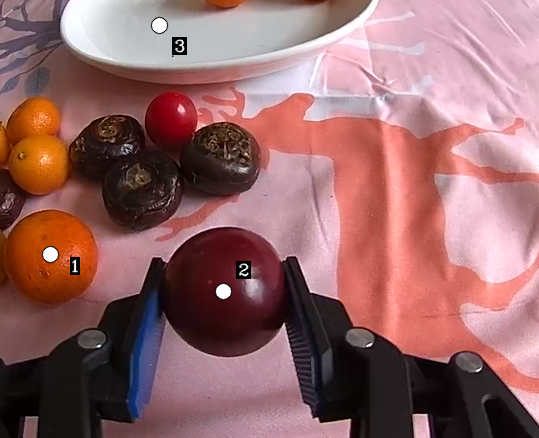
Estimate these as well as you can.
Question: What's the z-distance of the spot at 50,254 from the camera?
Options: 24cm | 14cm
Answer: 14cm

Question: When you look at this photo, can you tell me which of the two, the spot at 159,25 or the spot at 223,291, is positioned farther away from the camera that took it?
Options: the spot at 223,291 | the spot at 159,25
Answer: the spot at 159,25

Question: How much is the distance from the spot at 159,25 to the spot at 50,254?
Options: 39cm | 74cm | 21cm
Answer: 21cm

